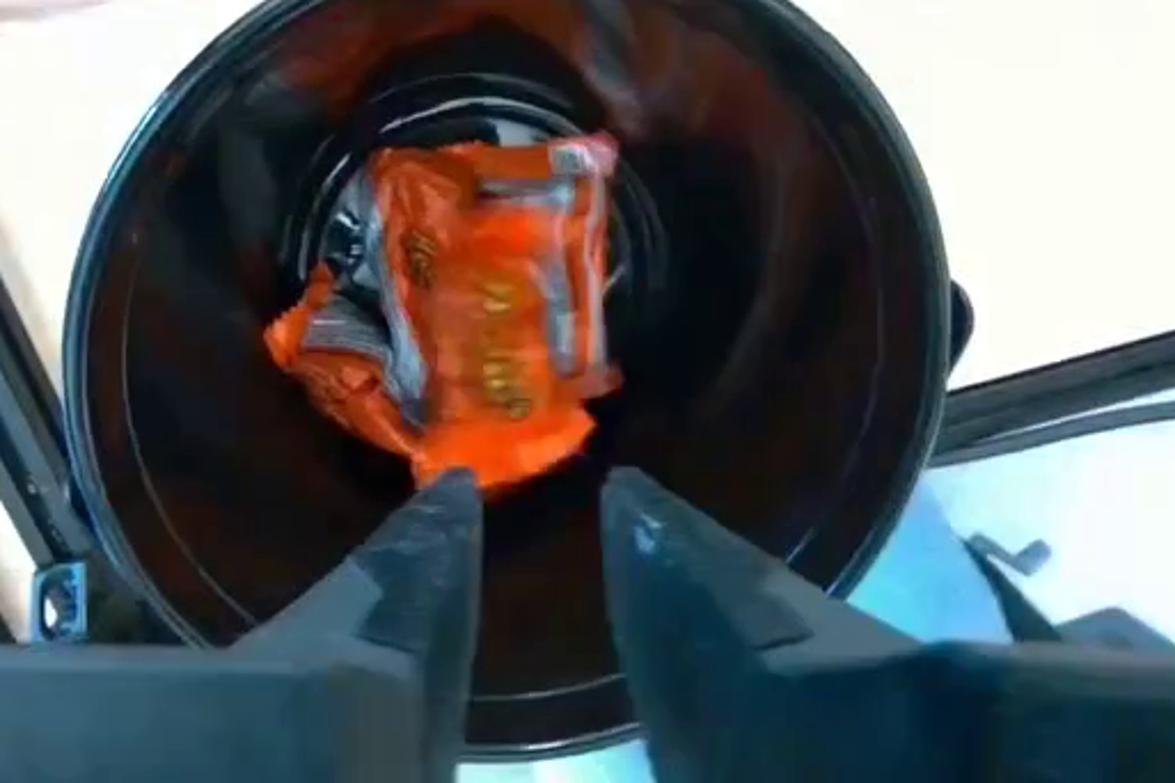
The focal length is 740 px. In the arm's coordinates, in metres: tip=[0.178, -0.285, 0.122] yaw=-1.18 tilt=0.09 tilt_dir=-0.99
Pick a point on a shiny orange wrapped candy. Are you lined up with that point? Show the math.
Shiny orange wrapped candy: pixel (486, 312)
Going straight down, the gripper lands at: (488, 341)
Error right in the image ≈ 0.000 m
Error up in the image ≈ 0.008 m
Image right, in the arm's axes = (cos(yaw), sin(yaw)) = (cos(-1.18), sin(-1.18)) = (0.381, -0.925)
Image up, in the arm's axes = (-sin(yaw), cos(yaw)) = (0.925, 0.381)
Move = error right * image right + error up * image up = 0.000 * (0.381, -0.925) + 0.008 * (0.925, 0.381) = (0.007, 0.003) m
Target = tip + move = (0.178, -0.285) + (0.007, 0.003) = (0.185, -0.282) m
Length of the move = sqrt(0.007^2 + 0.003^2) = 0.008 m
Lined up (within 0.02 m)? 0.008 < 0.02, so yes
